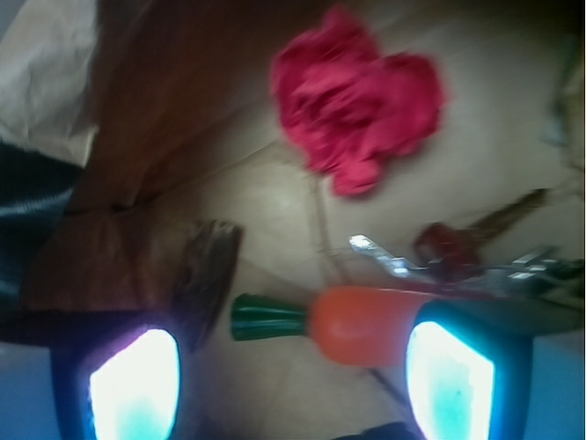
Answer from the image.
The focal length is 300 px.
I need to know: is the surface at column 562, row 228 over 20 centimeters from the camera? No.
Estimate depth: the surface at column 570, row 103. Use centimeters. I'd estimate 10.0 centimeters.
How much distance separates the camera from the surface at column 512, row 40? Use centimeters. Somewhere near 10.7 centimeters.
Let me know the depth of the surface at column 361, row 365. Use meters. Somewhere near 0.111 meters.
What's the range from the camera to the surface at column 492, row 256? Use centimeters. 11.7 centimeters or so.
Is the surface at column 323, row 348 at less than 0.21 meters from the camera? Yes.
